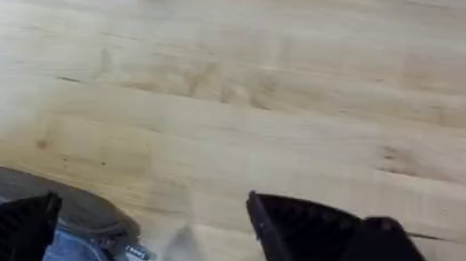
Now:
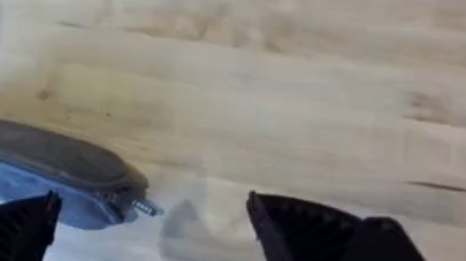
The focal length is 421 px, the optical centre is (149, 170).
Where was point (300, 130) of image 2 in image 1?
[284, 180]
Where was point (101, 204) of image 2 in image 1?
[95, 250]
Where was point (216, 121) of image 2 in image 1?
[206, 171]
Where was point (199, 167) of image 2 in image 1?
[190, 214]
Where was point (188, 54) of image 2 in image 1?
[178, 109]
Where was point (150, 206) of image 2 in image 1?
[143, 251]
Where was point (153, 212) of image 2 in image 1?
[146, 257]
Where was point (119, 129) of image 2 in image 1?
[113, 177]
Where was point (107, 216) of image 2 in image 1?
out of view
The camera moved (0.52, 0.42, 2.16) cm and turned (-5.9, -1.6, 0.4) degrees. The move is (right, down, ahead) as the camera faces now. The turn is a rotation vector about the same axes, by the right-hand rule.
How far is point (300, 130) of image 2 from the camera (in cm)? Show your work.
Same point in image 1: (284, 180)
Lens distortion: small
Corrected for the turn = (284, 180) rotated by (5.9, 1.6, -0.4) degrees = (297, 135)
Shift in y = 135 - 130 = 5 px, too small to triangulate
Estimated depth ≈ 41.4 cm
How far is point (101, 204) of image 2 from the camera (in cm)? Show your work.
Same point in image 1: (95, 250)
Lens distortion: small
Corrected for the turn = (95, 250) rotated by (5.9, 1.6, -0.4) degrees = (108, 206)
Shift in x = 108 - 101 = 7 px, too small to triangulate
Estimated depth ≈ 38.1 cm
